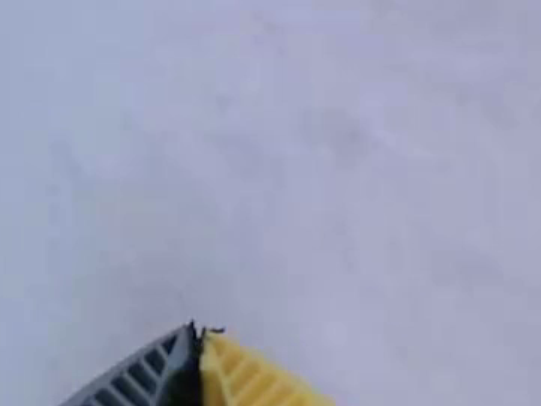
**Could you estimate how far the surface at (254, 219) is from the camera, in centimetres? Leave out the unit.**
16.8

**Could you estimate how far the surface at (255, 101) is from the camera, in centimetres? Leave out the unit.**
17.6

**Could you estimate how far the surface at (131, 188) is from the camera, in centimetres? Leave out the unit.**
17.5

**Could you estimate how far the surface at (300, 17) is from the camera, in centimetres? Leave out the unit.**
18.1

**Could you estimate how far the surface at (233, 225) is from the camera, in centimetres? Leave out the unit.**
16.8

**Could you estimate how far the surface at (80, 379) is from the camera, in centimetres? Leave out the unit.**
16.4

